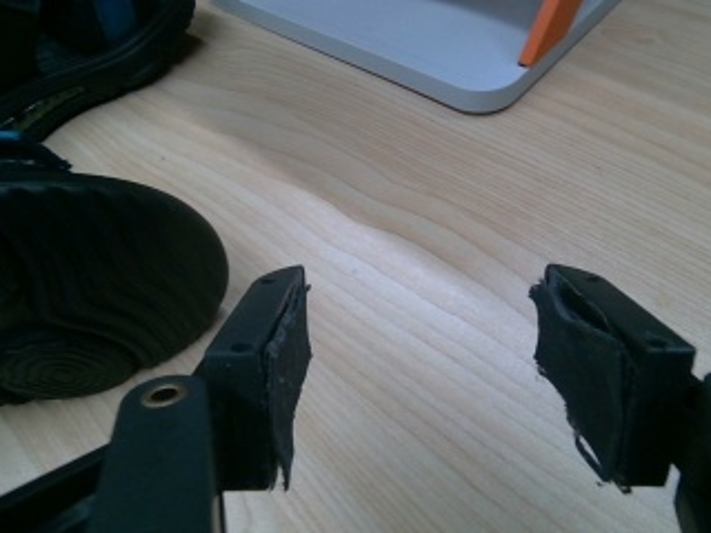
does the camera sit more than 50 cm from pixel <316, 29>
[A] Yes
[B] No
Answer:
[B] No
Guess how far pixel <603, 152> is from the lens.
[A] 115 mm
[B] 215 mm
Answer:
[B] 215 mm
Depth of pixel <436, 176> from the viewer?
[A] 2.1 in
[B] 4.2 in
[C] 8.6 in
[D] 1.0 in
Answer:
[C] 8.6 in
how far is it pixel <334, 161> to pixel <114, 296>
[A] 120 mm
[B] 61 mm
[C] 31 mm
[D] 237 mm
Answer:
[A] 120 mm
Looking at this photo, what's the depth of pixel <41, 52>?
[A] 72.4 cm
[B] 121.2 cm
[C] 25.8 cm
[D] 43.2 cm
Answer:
[C] 25.8 cm
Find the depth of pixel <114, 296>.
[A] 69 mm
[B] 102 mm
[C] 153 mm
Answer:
[C] 153 mm
